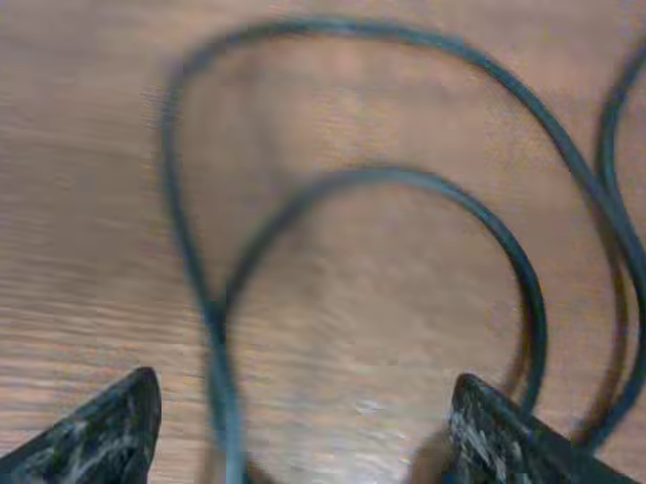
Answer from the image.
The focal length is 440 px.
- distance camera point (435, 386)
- 17.2 centimetres
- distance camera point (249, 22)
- 19.2 centimetres
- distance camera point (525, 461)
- 6.6 centimetres
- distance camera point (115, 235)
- 16.5 centimetres
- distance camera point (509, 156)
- 19.8 centimetres
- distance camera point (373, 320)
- 17.3 centimetres
